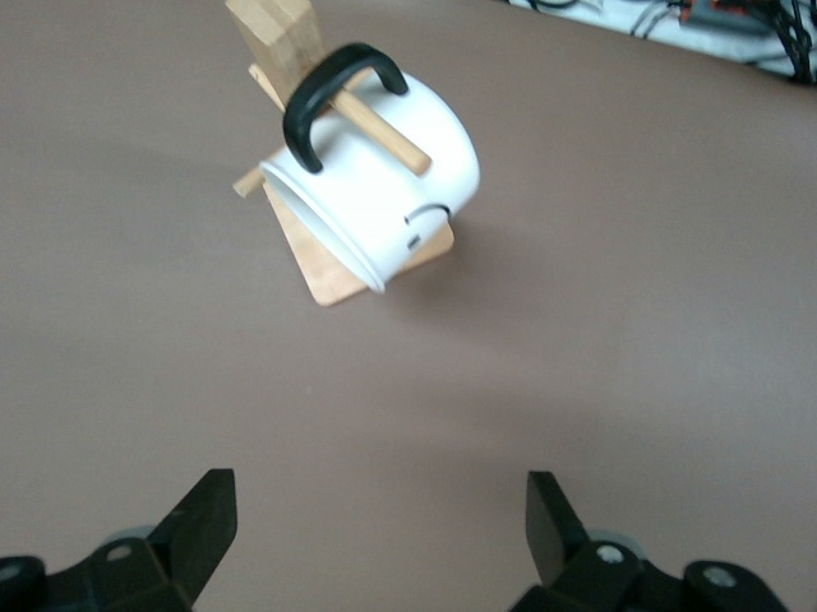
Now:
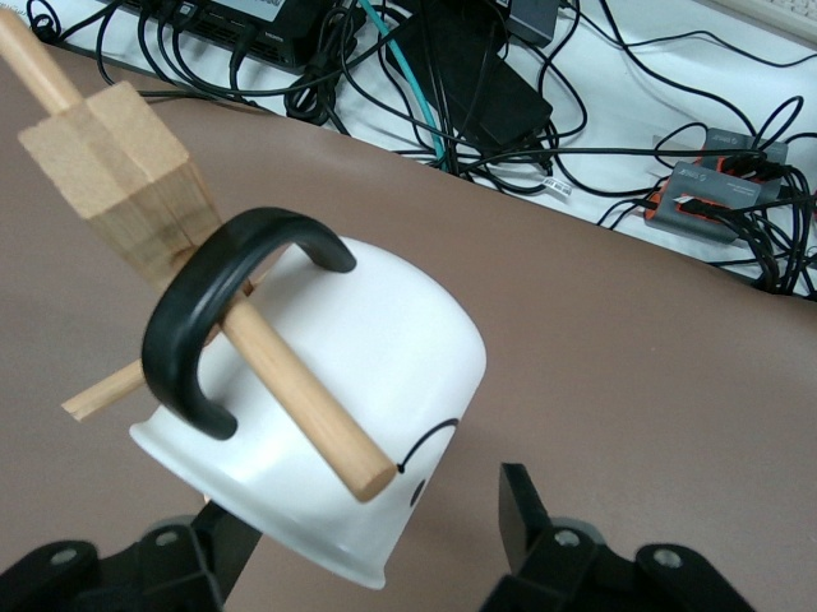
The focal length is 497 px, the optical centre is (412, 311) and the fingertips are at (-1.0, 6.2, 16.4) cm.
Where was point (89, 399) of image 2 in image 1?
[247, 182]
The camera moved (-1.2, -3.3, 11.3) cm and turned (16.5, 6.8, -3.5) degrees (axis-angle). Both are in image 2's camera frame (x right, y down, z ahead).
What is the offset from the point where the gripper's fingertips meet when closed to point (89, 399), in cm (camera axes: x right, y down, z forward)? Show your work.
In image 1: (247, 182)
Lens distortion: small
Without the rotation = (247, 182) rotated by (-16.5, -6.8, 3.5) degrees = (190, 314)
Shift in x = 190 - 89 = 101 px
Pixels from centre = 190 - 412 = -222 px
Depth = (focal length × move right - pixels from centre × move ahead) / shift = (497 × (-1.2) - (-222) × 11.3) / 101 = (-596.4 - (-2508.6)) / 101 = 1912.2 / 101 = 18.9 cm
Right of the camera = (x - centre x) × depth / focal length = (89 - 412) × 18.9 / 497 = -12.3 cm
Down from the camera = (y - centre y) × depth / focal length = (399 - 311) × 18.9 / 497 = 3.3 cm
From the fingertips = (right, down, depth) - fingertips = (-12.3, 3.3, 18.9) - (-1.0, 6.2, 16.4) = (-11.3, -2.9, 2.5) cm
Would closing now pinch that exact spot? no
